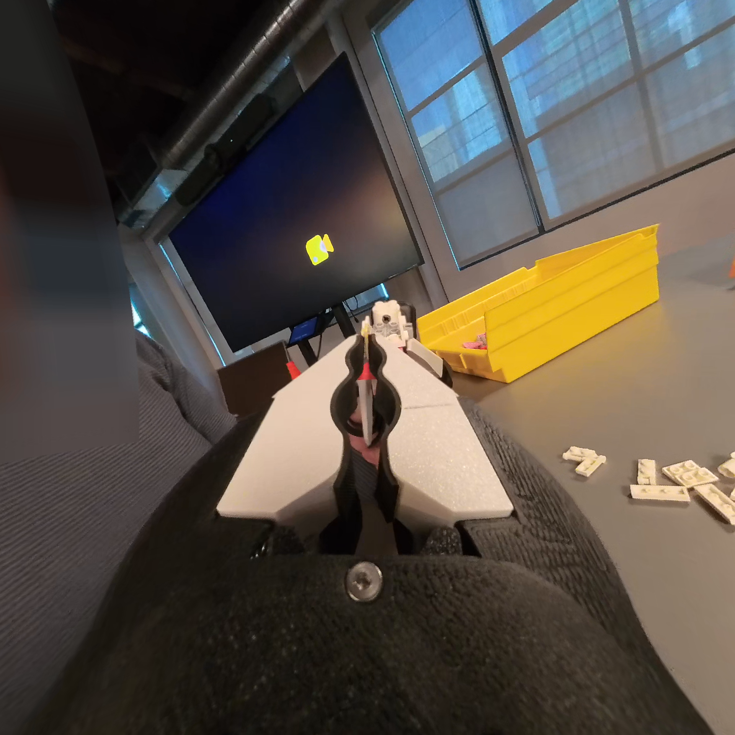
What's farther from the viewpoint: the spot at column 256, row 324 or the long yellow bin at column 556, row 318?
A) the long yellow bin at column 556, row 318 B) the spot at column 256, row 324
B) the spot at column 256, row 324
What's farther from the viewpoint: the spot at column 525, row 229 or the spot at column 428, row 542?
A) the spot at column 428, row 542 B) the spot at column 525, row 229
B) the spot at column 525, row 229
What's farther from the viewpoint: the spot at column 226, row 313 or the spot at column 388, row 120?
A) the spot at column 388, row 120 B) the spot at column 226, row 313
A) the spot at column 388, row 120
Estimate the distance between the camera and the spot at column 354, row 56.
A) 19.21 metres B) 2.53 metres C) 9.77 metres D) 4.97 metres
B) 2.53 metres
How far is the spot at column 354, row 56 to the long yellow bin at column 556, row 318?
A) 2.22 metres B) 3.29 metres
B) 3.29 metres
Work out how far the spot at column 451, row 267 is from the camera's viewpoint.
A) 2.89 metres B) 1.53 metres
A) 2.89 metres
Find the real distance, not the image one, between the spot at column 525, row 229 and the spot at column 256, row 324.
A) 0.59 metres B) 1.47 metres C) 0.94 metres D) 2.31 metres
D) 2.31 metres
